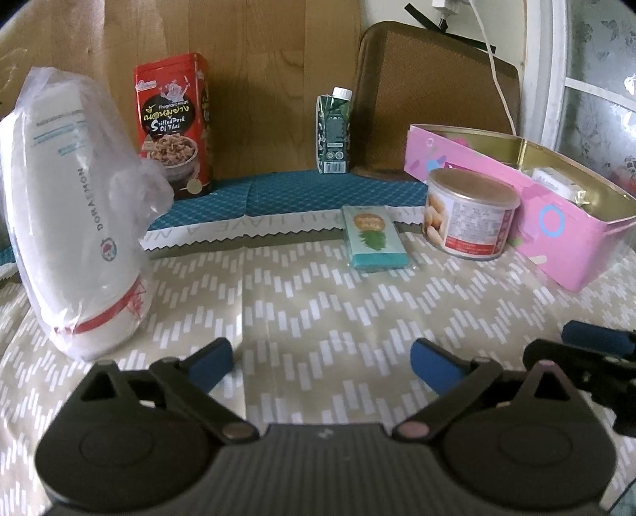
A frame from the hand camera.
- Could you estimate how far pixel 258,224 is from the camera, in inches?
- 10.4 inches
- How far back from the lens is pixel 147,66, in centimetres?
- 23.3 centimetres
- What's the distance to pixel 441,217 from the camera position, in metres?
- 0.219 metres
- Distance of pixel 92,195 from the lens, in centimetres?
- 11.6 centimetres
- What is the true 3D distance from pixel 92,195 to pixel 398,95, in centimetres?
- 45.2 centimetres
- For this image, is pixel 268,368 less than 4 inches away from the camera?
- No
